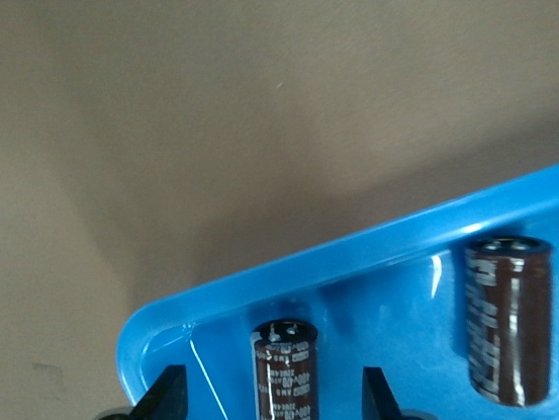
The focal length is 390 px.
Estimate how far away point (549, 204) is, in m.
0.13
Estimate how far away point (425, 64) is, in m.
0.15
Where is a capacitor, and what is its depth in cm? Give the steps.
Pixel: (285, 376)
Edge pixels: (256, 380), (316, 379)
Apparent span = √((316 − 256)² + (380 − 379)²) = 60 px
True span ≈ 2.7 cm
Depth = focal length × true span / apparent span = 390 × 2.7 / 60 = 17.6 cm
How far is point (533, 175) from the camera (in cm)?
12.6
